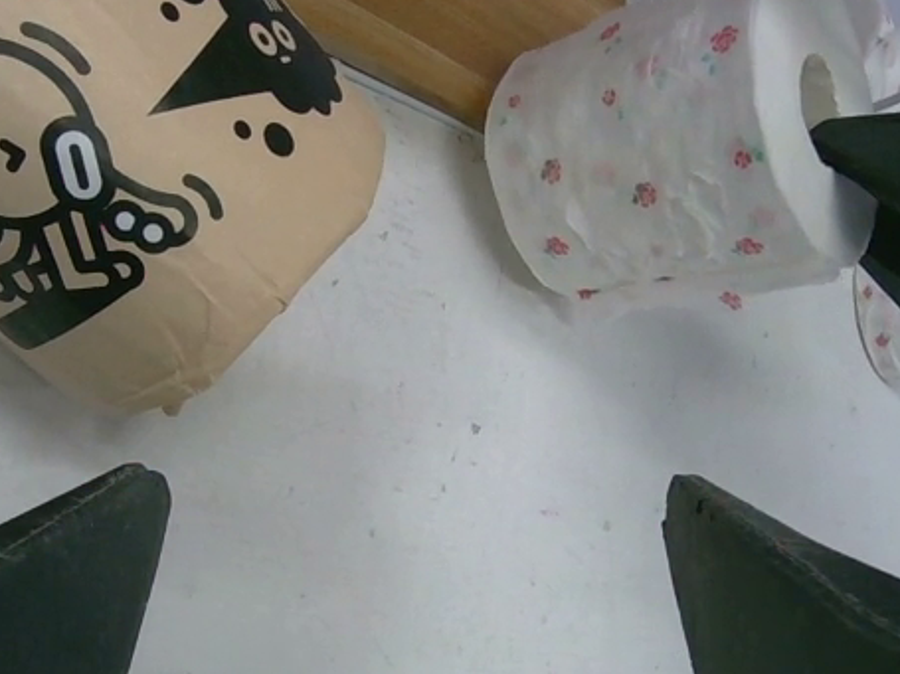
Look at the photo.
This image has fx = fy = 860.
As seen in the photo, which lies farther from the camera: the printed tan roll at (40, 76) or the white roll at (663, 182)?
From the camera's viewpoint, the farther of the printed tan roll at (40, 76) and the white roll at (663, 182) is the white roll.
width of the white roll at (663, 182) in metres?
Width-wise, the white roll at (663, 182) comes in at 0.147 m.
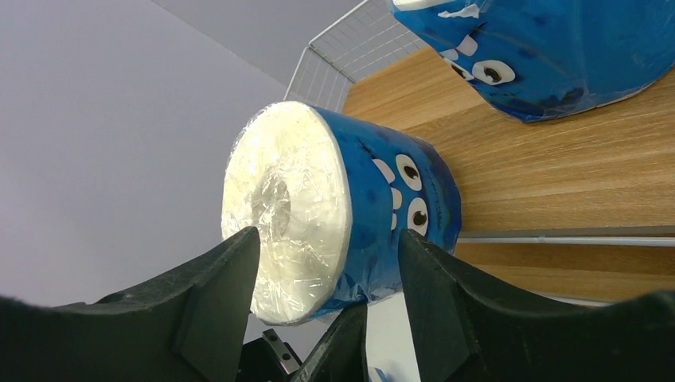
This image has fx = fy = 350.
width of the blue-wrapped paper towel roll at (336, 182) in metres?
Width-wise, the blue-wrapped paper towel roll at (336, 182) comes in at 0.131 m.
